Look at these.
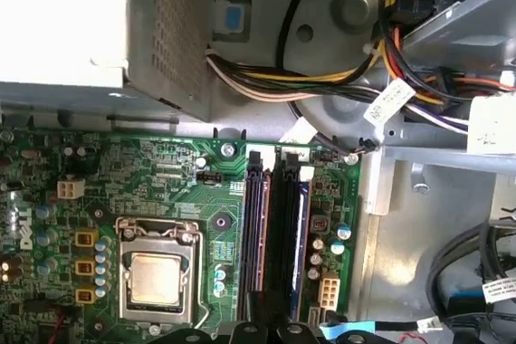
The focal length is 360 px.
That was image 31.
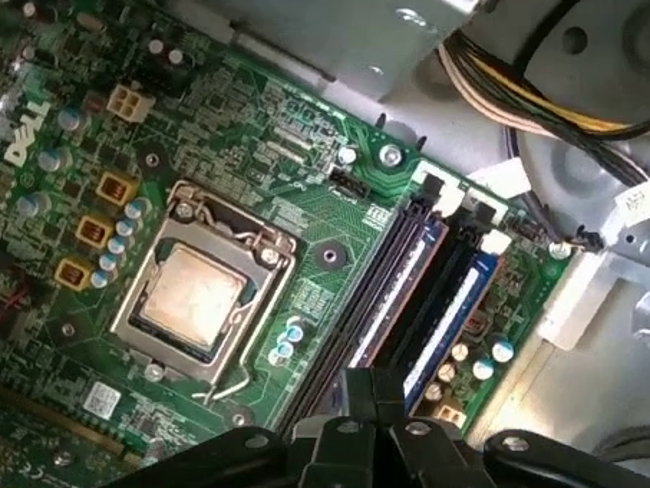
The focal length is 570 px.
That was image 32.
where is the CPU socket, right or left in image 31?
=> Left
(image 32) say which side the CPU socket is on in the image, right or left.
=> Left
